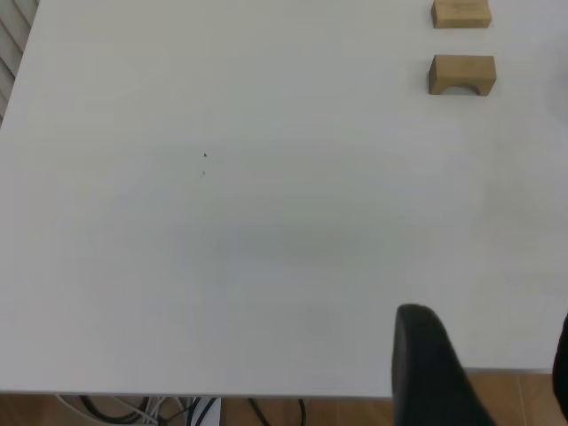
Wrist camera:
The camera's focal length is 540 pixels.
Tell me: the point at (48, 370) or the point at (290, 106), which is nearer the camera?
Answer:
The point at (48, 370)
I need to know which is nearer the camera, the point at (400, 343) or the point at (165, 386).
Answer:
The point at (400, 343)
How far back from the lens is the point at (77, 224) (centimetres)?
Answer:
About 52.5 centimeters
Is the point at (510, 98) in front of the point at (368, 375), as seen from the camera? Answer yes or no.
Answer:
No
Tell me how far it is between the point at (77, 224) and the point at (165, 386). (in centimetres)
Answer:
About 18.0 centimeters
